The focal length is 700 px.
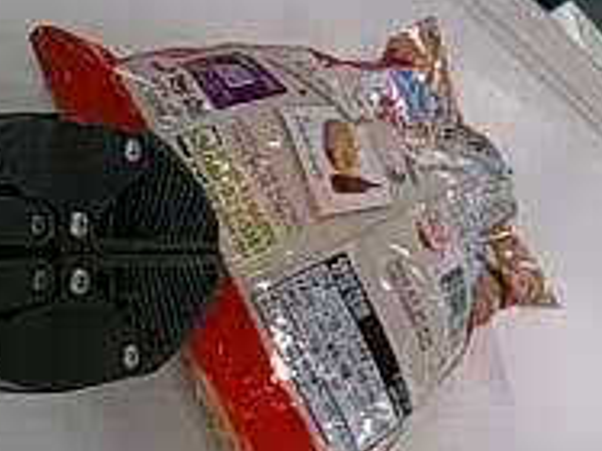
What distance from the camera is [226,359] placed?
0.703ft

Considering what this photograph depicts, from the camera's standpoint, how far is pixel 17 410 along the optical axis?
20.0 centimetres

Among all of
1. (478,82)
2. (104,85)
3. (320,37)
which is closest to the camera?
(104,85)

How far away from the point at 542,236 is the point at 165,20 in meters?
0.29

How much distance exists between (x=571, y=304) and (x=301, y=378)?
0.31 metres

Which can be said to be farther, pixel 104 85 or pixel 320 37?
pixel 320 37

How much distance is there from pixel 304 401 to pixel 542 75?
49.7 centimetres

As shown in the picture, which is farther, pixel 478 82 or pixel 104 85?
pixel 478 82

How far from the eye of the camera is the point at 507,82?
55.5cm

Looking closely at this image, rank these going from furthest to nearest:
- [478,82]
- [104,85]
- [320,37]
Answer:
[478,82] → [320,37] → [104,85]

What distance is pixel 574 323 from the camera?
451mm

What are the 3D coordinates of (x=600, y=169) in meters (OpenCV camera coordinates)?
(0.287, -0.055, 0.635)

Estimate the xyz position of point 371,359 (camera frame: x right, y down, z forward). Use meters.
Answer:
(0.024, 0.044, 0.228)

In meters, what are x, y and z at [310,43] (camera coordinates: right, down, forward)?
(0.007, -0.096, 0.379)

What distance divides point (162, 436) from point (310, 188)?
0.294ft

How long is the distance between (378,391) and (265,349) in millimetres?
41

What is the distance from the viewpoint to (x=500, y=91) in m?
0.54

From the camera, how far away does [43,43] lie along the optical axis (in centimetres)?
24.2

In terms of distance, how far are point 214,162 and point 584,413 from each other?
0.993ft

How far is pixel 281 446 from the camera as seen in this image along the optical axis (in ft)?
0.69

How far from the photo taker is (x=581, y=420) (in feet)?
1.31

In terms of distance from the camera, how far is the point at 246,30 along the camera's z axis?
0.35m
